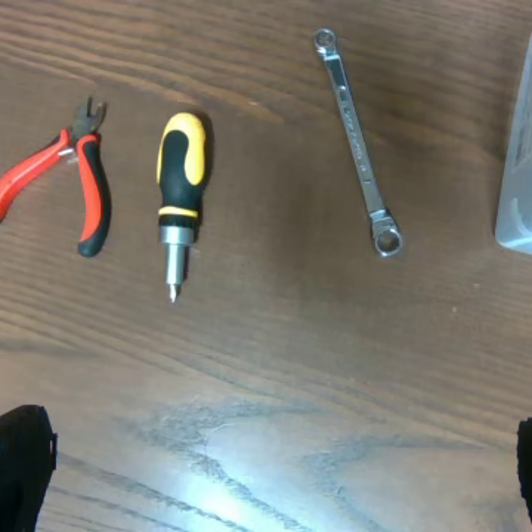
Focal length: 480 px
[request] Before grasping the yellow-and-black screwdriver, should you move the gripper right?
[reply] No
[request] How far ahead of the fingertips, along the approach axis, is the slim metal wrench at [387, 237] in centimetres?
[reply] About 22.2cm
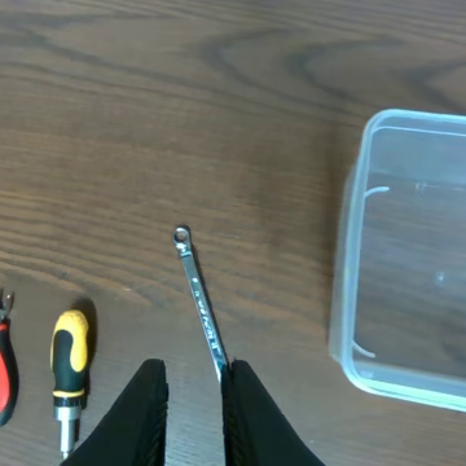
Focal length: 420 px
[request] Before grasping the silver wrench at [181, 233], should you move the gripper right?
[reply] No
[request] How far ahead of the fingertips, along the approach axis, is the yellow-and-black screwdriver in centimetres?
[reply] About 19.1cm
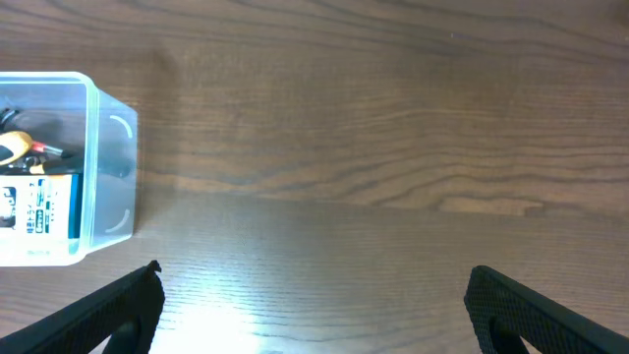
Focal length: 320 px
[request] Before grasping the container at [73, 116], should you move the gripper right?
[reply] No
[request] How far ahead of the fingertips, along the approach axis, is the container in centimetres?
[reply] About 31.7cm
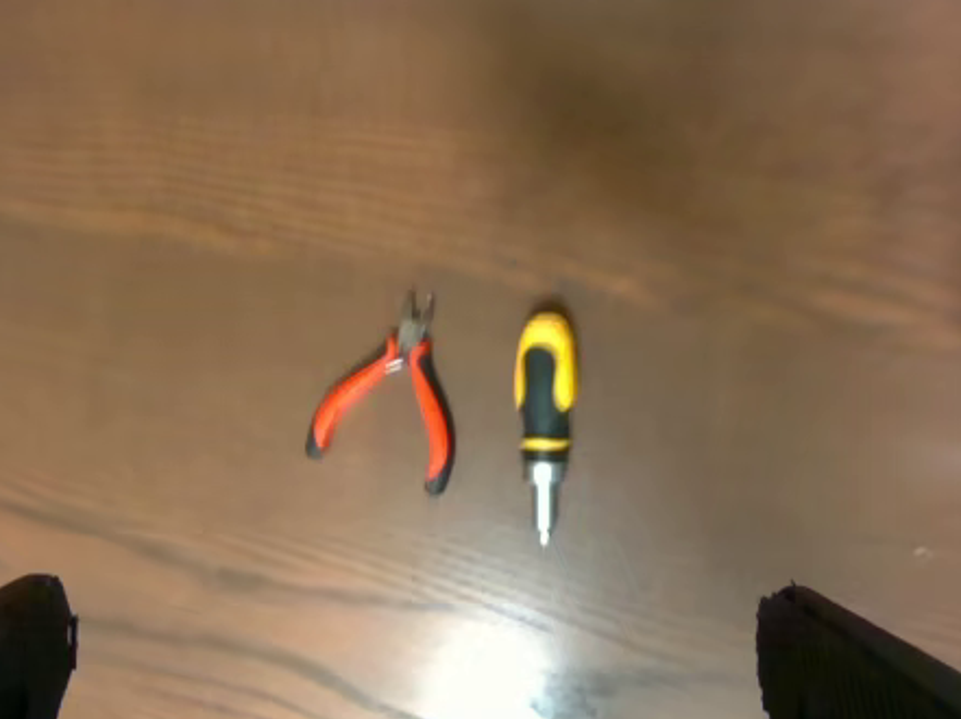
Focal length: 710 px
[request] Before grasping the yellow-and-black screwdriver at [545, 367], should you move the gripper right?
[reply] Yes
[request] How far ahead of the fingertips, along the approach axis, is the red-handled pliers in centimetres?
[reply] About 28.9cm
